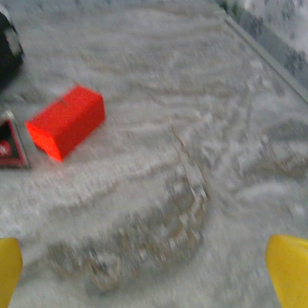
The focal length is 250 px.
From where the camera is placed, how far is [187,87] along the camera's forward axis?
27.2 cm

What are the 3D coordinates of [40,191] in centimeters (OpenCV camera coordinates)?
(-8.4, 2.8, 18.0)

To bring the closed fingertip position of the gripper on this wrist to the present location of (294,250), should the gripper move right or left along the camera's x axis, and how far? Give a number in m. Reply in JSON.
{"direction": "right", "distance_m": 0.048}

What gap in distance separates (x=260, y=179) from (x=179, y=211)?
7.2cm

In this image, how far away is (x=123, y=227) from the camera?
16.7 cm

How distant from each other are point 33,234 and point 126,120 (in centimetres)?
12.4

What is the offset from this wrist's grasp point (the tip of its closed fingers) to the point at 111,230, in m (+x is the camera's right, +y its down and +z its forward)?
(-0.025, 0.015, 0.072)

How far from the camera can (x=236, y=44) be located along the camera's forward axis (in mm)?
341

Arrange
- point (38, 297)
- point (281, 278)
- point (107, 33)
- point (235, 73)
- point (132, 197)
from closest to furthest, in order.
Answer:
point (281, 278) → point (38, 297) → point (132, 197) → point (235, 73) → point (107, 33)

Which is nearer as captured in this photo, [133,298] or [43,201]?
[133,298]

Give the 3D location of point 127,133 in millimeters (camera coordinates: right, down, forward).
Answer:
(-23, -18, 223)

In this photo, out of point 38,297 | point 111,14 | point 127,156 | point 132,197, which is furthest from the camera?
point 111,14

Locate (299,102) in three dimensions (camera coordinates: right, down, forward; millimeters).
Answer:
(151, -54, 267)

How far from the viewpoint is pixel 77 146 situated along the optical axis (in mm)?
208

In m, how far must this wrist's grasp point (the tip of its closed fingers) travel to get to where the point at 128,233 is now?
0.07

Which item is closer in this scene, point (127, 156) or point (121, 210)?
point (121, 210)

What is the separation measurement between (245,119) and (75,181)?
6.52 inches

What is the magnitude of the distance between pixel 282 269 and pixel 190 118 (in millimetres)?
170

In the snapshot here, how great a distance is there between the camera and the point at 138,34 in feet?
1.14

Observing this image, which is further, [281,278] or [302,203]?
[302,203]

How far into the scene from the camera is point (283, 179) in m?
0.20

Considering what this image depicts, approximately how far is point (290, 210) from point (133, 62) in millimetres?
226

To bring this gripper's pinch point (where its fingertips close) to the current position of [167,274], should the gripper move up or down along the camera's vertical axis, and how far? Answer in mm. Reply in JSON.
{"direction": "down", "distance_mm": 37}

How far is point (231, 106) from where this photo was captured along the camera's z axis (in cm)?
25.5

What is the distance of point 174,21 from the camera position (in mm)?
379

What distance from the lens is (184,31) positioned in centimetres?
36.0

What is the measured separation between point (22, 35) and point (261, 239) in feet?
1.23
